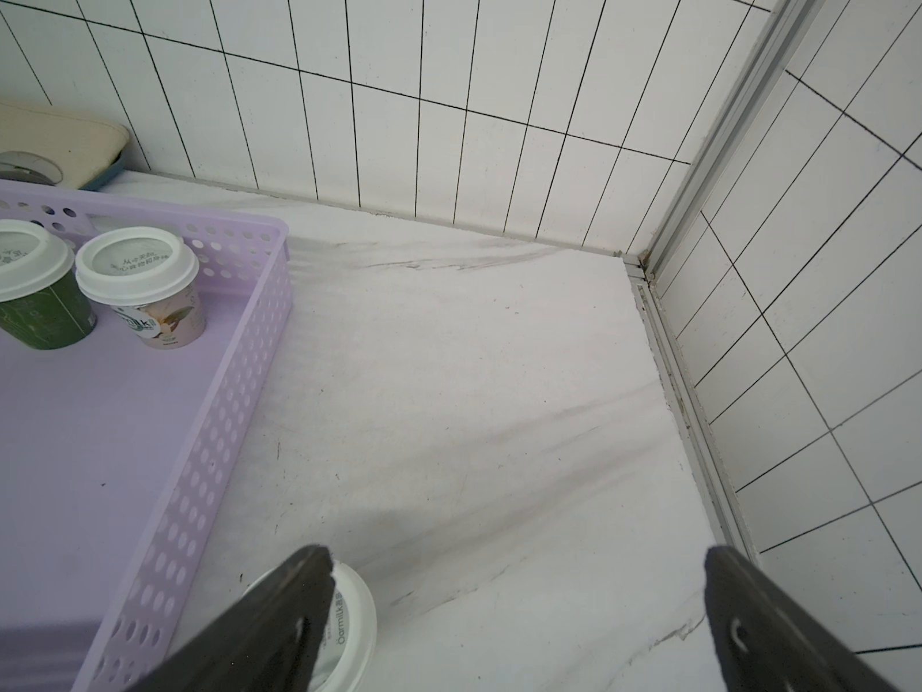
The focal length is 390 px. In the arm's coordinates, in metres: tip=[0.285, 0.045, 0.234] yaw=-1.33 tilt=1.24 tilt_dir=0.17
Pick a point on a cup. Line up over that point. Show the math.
Cup: at (350, 623)
Going straight down, the gripper lands at: (445, 678)
Error right in the image: about -0.056 m
Error up in the image: about 0.012 m
Image right, in the arm's axes = (cos(yaw), sin(yaw)) = (cos(-1.33), sin(-1.33)) = (0.238, -0.971)
Image up, in the arm's axes = (-sin(yaw), cos(yaw)) = (0.971, 0.238)
Move = error right * image right + error up * image up = -0.056 * (0.238, -0.971) + 0.012 * (0.971, 0.238) = (-0.002, 0.057) m
New position = tip + move = (0.285, 0.045) + (-0.002, 0.057) = (0.283, 0.102) m
Length of the move = sqrt((-0.002)^2 + 0.057^2) = 0.057 m
Lined up to begin with (within 0.02 m)? 0.057 >= 0.02, so no
